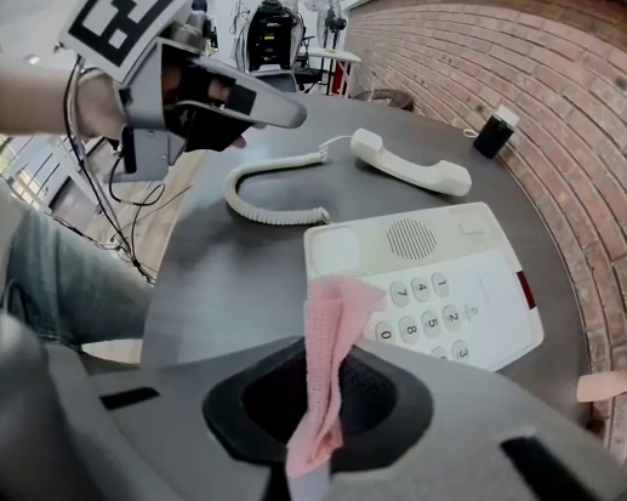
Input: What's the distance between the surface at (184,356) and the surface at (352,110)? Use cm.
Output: About 55.3 cm apart.
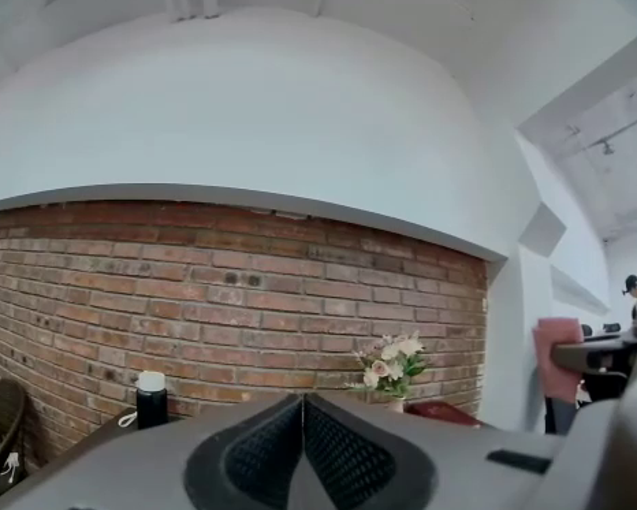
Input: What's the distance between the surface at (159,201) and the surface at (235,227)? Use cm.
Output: About 29.7 cm apart.
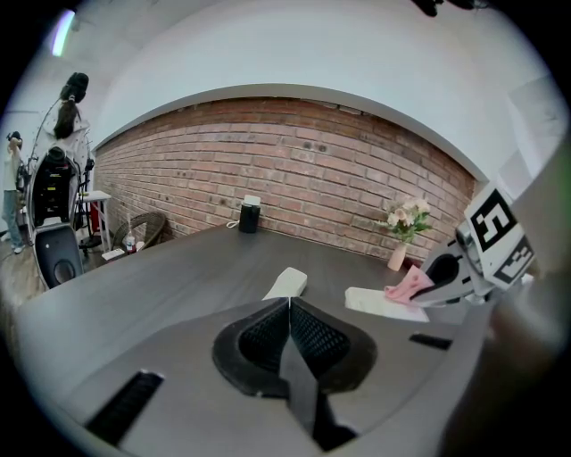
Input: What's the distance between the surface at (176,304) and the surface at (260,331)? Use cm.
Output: About 19.5 cm apart.
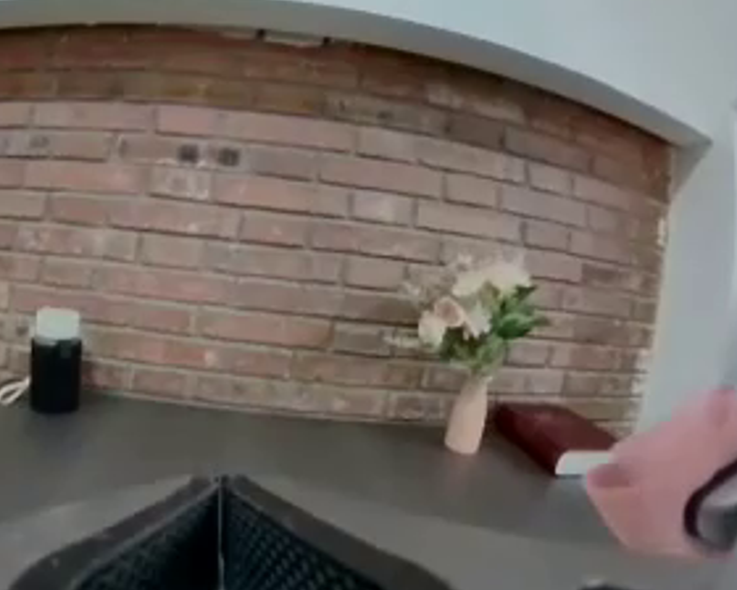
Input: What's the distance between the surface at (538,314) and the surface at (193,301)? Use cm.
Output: About 69.3 cm apart.
